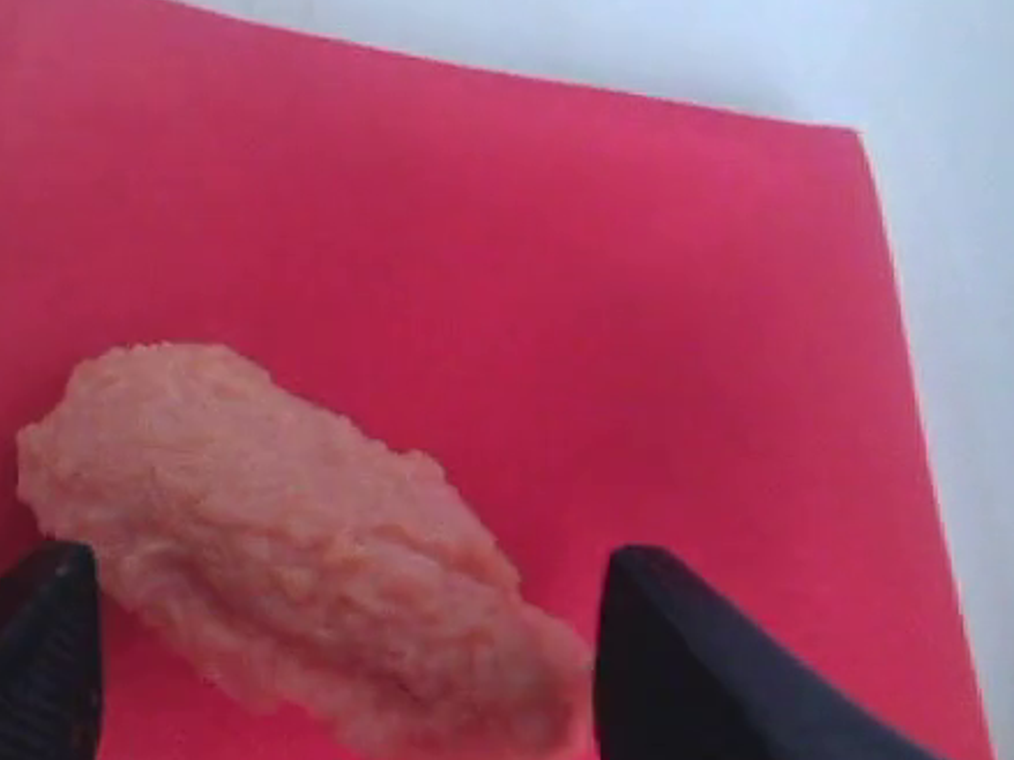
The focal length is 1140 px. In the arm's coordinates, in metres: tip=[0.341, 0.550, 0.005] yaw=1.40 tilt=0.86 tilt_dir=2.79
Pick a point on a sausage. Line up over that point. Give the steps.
Sausage: pixel (308, 553)
Spot straight below the gripper: (341, 613)
Offset right in the picture ≈ -0.004 m
Offset up in the picture ≈ 0.005 m
Picture right, in the arm's axes = (cos(yaw), sin(yaw)) = (cos(1.40), sin(1.40)) = (0.170, 0.985)
Picture up, in the arm's axes = (-sin(yaw), cos(yaw)) = (-0.985, 0.170)
Move = offset right * picture right + offset up * picture up = -0.004 * (0.170, 0.985) + 0.005 * (-0.985, 0.170) = (-0.006, -0.003) m
New position = tip + move = (0.341, 0.550) + (-0.006, -0.003) = (0.335, 0.547) m
Length of the move = sqrt((-0.006)^2 + (-0.003)^2) = 0.007 m
Lined up already (within 0.02 m)? 0.007 < 0.02, so yes
